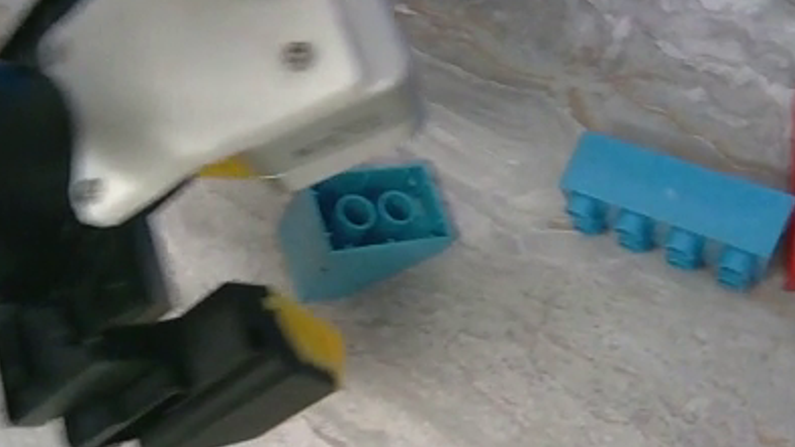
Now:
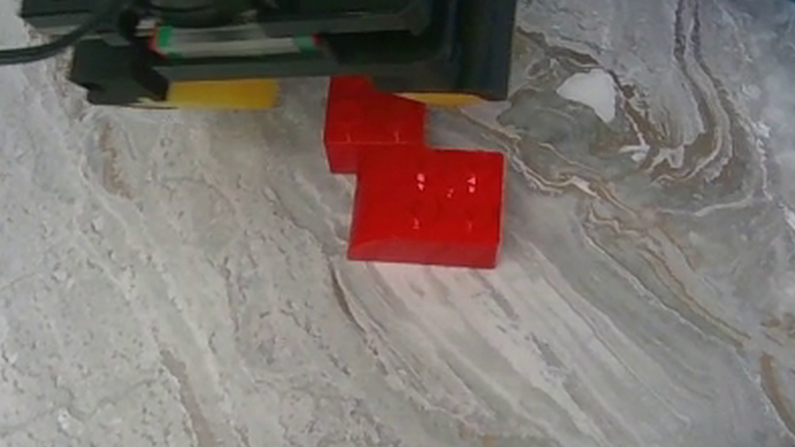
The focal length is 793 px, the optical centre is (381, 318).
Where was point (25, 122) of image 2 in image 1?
hidden
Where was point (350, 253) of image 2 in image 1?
hidden
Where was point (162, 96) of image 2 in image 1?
moved
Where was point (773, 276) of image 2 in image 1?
[567, 21]
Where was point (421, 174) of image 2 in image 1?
hidden
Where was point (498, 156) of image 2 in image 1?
hidden
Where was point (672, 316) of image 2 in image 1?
[491, 86]
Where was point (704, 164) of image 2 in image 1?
out of view
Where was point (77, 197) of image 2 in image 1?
hidden
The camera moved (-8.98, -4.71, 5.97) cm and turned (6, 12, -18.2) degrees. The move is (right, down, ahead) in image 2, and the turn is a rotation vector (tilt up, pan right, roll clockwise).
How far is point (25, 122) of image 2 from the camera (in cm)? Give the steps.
In image 1: hidden, so can't triangulate
Depth by eye ≈ 28.3 cm
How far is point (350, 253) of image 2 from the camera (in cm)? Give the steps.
In image 1: hidden, so can't triangulate
Depth by eye ≈ 25.1 cm
